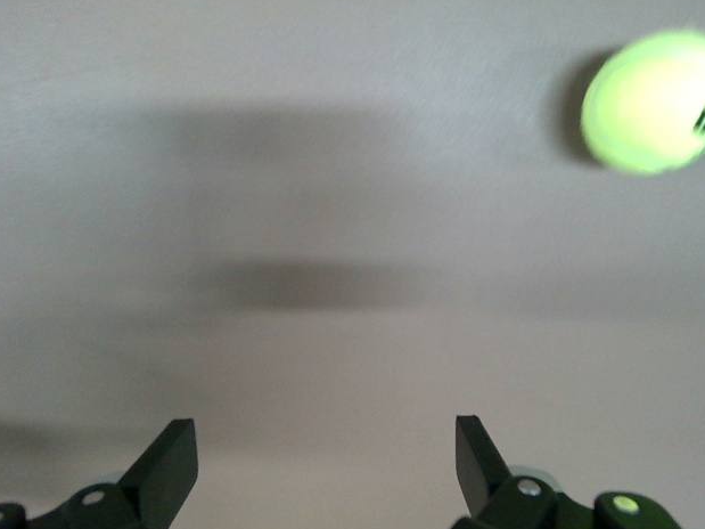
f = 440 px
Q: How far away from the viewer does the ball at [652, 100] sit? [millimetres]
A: Approximately 201mm.
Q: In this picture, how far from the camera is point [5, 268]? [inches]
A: Approximately 11.8in.
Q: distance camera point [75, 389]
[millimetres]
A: Approximately 328mm.
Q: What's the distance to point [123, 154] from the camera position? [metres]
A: Approximately 0.273m.
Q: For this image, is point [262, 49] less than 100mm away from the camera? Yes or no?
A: No.
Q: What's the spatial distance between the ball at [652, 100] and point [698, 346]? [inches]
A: Approximately 7.6in.
